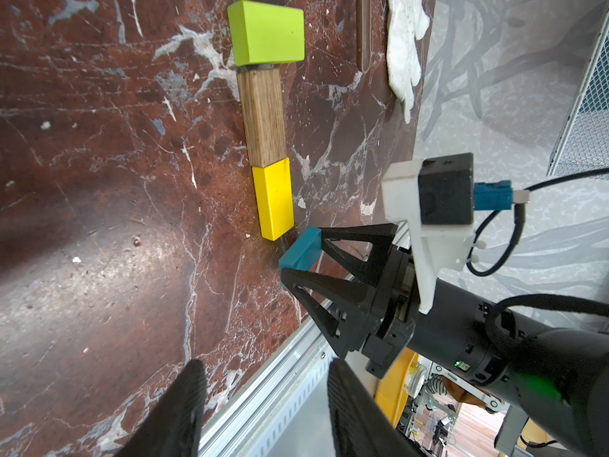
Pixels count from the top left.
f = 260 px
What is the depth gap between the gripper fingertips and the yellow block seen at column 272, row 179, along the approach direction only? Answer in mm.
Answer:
134 mm.
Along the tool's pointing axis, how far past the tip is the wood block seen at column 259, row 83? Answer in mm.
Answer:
132 mm.
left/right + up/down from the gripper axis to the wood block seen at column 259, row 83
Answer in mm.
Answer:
5 mm to the left, 91 mm up.
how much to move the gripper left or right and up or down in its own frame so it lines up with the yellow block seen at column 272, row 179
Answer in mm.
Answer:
5 mm to the right, 28 mm up.
